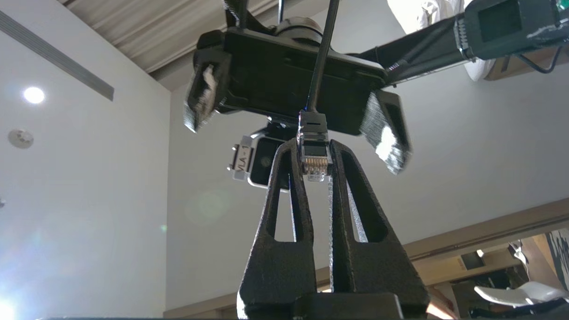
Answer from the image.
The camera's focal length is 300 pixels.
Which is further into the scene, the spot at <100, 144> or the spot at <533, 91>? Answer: spot at <100, 144>
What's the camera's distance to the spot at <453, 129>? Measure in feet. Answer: 5.3
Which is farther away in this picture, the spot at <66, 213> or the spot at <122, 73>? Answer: spot at <122, 73>
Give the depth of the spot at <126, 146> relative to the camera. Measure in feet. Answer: 7.7
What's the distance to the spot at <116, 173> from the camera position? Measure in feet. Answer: 7.2
